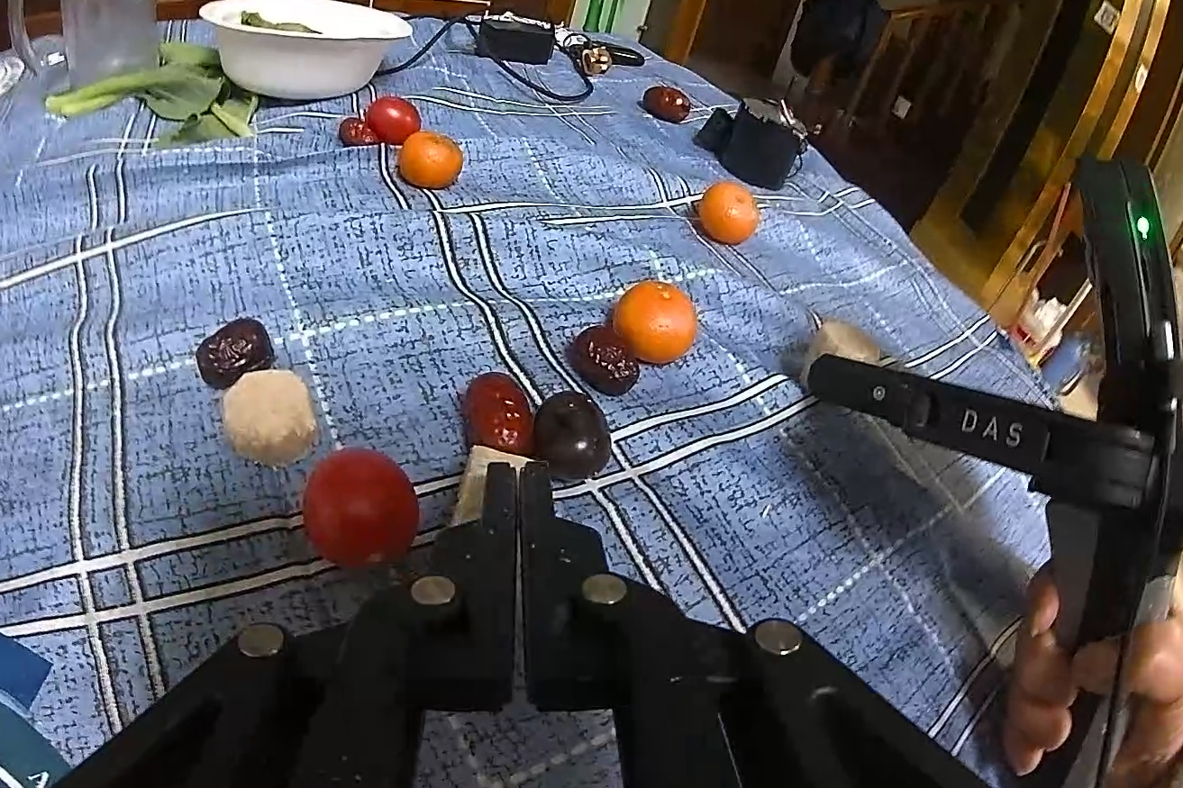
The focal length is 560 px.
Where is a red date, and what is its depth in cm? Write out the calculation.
Pixel: (498, 412)
Edges: (461, 412), (532, 415)
Size in the image = √((532 - 461)² + (415 - 412)²) = 71 px
Actual size ≈ 2.2 cm
Distance from the camera = focal length × actual size / size in the image = 560 × 2.2 / 71 = 17.4 cm
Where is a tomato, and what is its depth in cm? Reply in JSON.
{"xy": [360, 508], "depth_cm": 12.3}
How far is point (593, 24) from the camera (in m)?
1.026
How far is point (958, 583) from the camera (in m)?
0.155
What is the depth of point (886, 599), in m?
0.149
